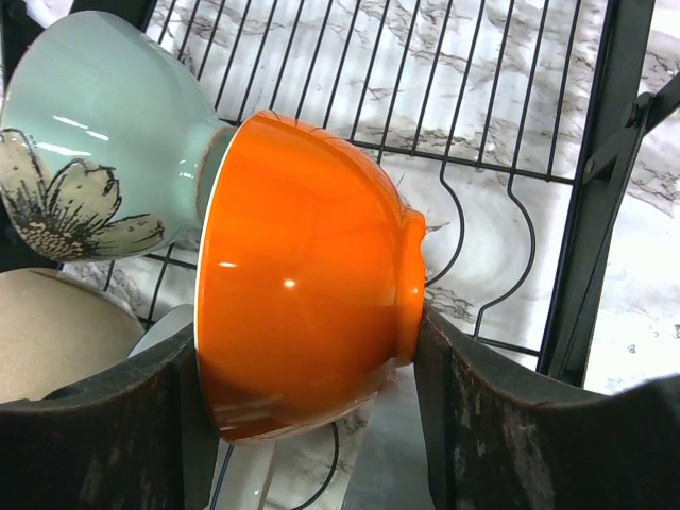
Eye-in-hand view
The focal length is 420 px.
Question: Check whether the width of the orange bowl at (310, 286) is under 0.04 metres.
A: No B: Yes
Answer: A

Question: Along whichever side is longest, how long is the orange bowl at (310, 286)?
A: 0.177 metres B: 0.091 metres
Answer: B

Question: Depth estimate for the orange bowl at (310, 286), please.
A: 0.209 metres B: 0.105 metres
Answer: B

